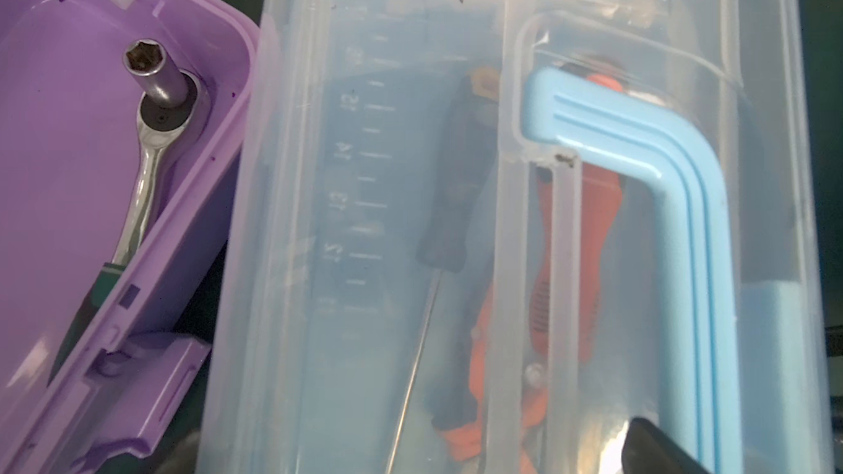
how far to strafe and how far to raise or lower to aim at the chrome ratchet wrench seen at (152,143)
left 124 mm and up 29 mm
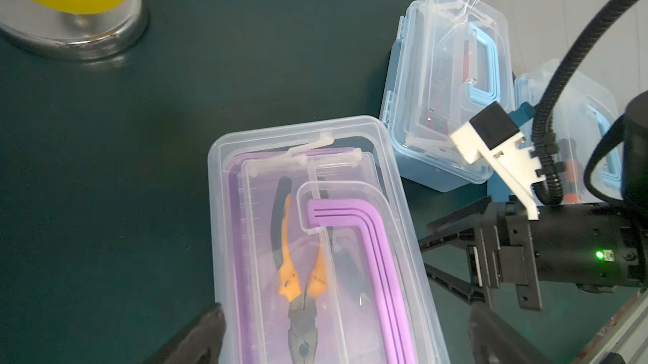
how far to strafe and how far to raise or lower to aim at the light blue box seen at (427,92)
right 95 mm and up 44 mm
